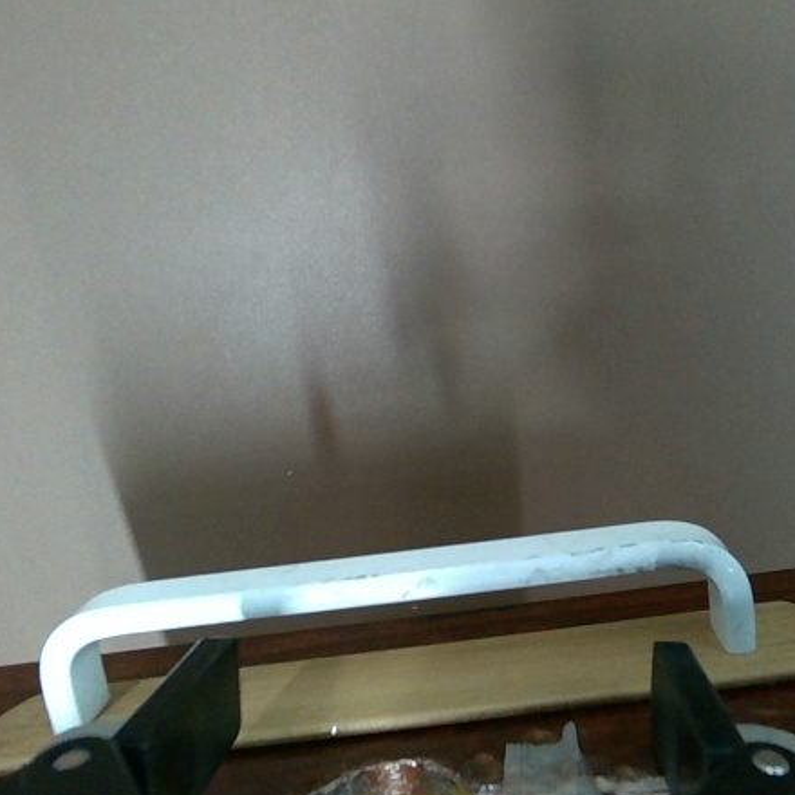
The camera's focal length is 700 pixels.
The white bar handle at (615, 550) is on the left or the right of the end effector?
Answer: To reach the white bar handle at (615, 550), the hand has to go right.
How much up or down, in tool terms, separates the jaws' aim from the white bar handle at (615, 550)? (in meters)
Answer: Relative to where the jaws point in the wrist view, the white bar handle at (615, 550) is 0.027 m up.
